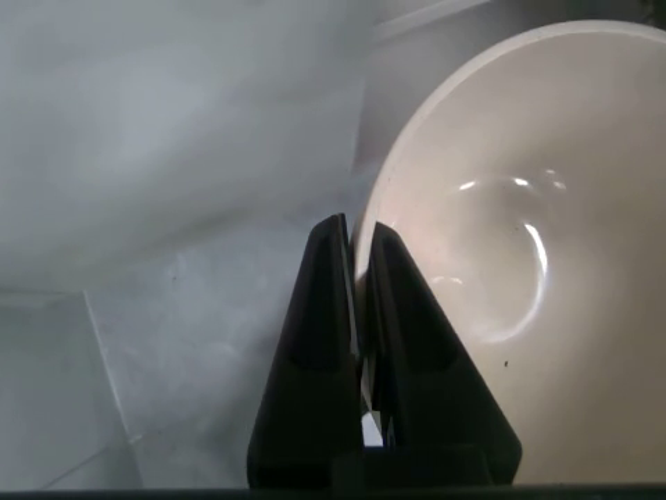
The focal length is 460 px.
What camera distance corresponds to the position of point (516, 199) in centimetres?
17.9

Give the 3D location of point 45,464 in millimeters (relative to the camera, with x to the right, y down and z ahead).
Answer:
(-313, 233, 477)

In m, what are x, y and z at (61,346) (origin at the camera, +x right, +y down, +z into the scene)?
(-0.359, 0.128, 0.584)

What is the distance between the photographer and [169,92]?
25.6 cm

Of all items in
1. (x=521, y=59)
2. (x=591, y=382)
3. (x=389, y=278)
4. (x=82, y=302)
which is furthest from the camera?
(x=82, y=302)

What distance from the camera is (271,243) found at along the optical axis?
706mm

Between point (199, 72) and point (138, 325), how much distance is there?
0.529 metres

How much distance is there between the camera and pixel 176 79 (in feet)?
0.813

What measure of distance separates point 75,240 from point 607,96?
42.3cm

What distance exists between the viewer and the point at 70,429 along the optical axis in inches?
21.18

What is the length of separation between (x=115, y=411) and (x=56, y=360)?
14.1 cm

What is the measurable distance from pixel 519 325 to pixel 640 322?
42 mm

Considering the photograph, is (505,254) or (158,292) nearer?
(505,254)

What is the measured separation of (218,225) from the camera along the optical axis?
0.553 metres

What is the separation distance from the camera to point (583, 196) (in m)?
0.175

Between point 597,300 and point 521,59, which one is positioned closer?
point 521,59

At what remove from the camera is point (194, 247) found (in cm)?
69.9

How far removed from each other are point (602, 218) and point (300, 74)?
0.659ft

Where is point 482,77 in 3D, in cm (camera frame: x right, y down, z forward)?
(4.1, -4.8, 12.7)

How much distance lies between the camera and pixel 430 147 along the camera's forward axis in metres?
0.150

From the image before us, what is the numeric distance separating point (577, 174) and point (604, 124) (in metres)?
0.022

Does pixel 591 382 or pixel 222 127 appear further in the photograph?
pixel 222 127

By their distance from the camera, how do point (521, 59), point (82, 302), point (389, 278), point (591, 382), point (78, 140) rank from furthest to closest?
point (82, 302)
point (78, 140)
point (591, 382)
point (521, 59)
point (389, 278)
